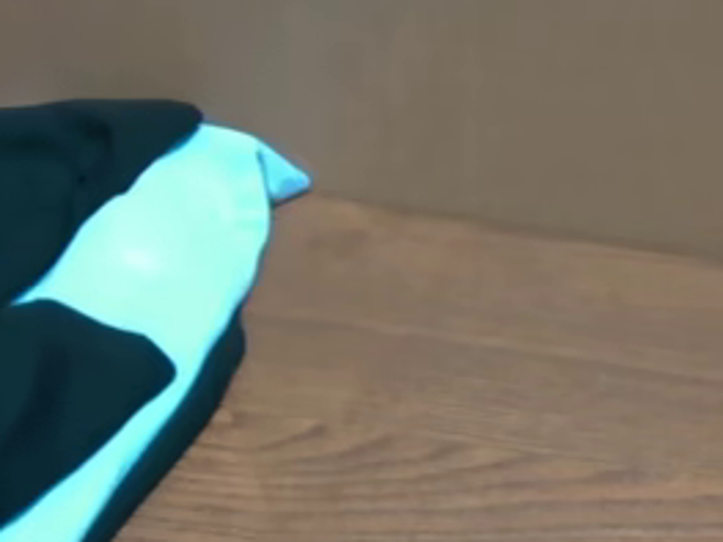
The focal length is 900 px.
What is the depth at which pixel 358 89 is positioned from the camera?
0.600 metres

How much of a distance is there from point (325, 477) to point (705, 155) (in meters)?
0.366

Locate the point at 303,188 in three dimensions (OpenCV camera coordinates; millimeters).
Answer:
(-36, -55, 629)

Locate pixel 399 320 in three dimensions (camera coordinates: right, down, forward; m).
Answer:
(0.022, 0.027, 0.493)

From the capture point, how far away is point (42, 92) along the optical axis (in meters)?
0.630

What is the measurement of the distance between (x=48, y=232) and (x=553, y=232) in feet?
1.058

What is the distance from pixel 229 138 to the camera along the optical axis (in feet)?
1.930

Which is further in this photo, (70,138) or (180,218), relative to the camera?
(70,138)

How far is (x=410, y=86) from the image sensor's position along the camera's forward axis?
0.594 metres

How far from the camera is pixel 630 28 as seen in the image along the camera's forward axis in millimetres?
555

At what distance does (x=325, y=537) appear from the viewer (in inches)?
13.39

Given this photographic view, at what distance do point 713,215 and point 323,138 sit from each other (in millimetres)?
275

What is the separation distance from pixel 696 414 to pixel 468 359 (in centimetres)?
12.2

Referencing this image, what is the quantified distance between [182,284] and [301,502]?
5.58 inches

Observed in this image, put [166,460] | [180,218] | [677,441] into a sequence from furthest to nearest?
1. [180,218]
2. [677,441]
3. [166,460]

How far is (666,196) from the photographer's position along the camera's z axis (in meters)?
0.602

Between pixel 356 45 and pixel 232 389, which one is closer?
pixel 232 389

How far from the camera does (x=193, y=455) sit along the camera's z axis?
37.8 cm

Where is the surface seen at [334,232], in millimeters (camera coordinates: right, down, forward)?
(-15, -24, 587)

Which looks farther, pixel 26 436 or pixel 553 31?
pixel 553 31

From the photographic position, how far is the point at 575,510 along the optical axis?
36.4cm

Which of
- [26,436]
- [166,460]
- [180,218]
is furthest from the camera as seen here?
[180,218]

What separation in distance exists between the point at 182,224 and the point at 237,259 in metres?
0.033
